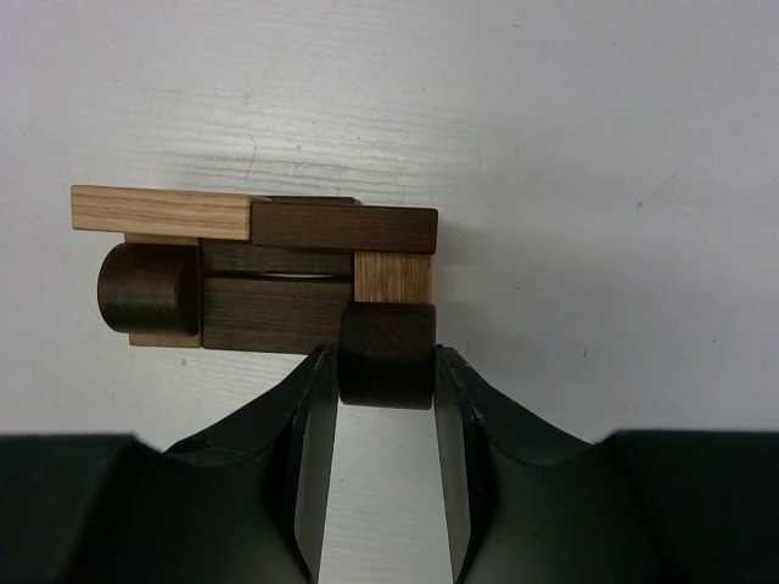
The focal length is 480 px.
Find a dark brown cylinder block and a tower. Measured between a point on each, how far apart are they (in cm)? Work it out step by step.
Dark brown cylinder block: pixel (385, 352), depth ≈ 14.5 cm
Tower: pixel (262, 268), depth ≈ 18.4 cm
Offset in the image plane ≈ 5.4 cm
Depth offset = 18.4 - 14.5 = 3.9 cm
Distance = √(offset in the image plane² + depth offset²) = √(5.4² + 3.9²) = 6.7 cm
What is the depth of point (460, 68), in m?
0.199
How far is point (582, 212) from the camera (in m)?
0.205
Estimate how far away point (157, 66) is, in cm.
20.3
